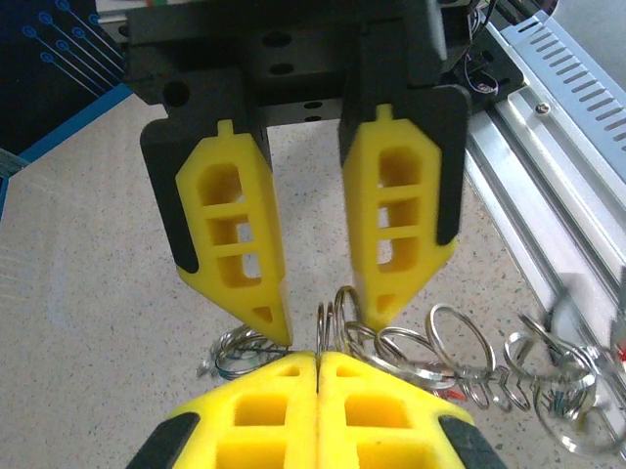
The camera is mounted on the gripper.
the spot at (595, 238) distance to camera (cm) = 27
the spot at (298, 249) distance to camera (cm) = 37
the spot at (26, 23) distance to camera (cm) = 57
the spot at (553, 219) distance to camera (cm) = 28
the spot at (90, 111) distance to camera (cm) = 68
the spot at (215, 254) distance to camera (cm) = 10
